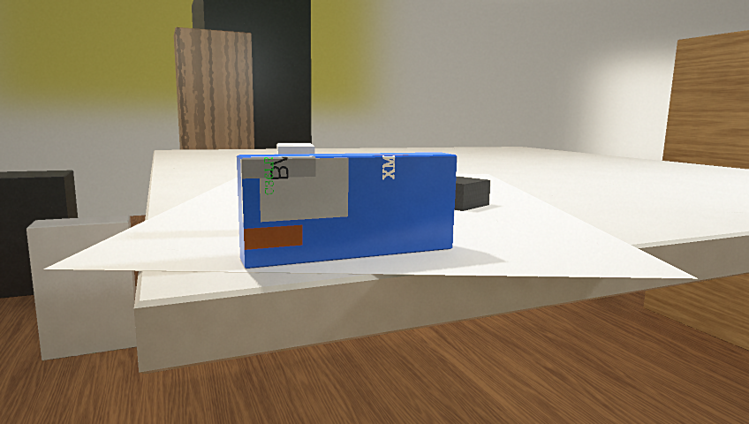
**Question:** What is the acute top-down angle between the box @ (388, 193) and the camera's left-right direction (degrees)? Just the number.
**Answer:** 22

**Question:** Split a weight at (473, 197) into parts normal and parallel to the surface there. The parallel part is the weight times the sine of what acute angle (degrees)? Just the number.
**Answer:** 90

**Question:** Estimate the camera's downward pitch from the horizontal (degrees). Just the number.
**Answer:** 11

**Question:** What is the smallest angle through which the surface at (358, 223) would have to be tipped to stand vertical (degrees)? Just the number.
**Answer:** 0

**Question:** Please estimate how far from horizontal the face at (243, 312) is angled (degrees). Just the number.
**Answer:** 90

